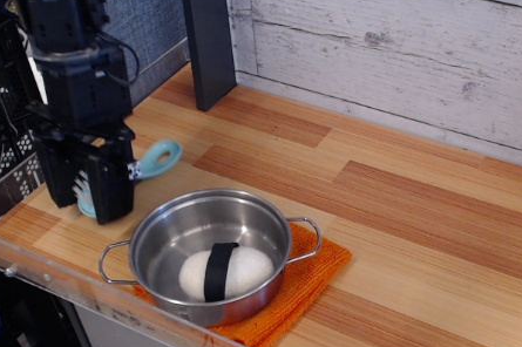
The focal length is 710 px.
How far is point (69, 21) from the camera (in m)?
0.42
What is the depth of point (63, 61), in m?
0.42
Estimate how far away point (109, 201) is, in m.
0.47
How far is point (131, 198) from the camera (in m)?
0.48
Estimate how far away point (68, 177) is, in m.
0.50
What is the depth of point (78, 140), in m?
0.48
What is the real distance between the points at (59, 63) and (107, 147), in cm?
5.6
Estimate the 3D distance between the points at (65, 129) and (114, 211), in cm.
6.1
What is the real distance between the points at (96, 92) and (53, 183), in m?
0.08
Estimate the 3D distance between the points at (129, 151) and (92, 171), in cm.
2.7
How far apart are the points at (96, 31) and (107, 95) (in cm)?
4.1
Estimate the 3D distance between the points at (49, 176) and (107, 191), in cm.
6.0
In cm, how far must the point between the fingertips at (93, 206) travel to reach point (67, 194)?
2.4
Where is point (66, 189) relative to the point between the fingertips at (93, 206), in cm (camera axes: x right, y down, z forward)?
-2.1, -1.3, 0.5
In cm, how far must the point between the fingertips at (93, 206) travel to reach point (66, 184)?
2.6
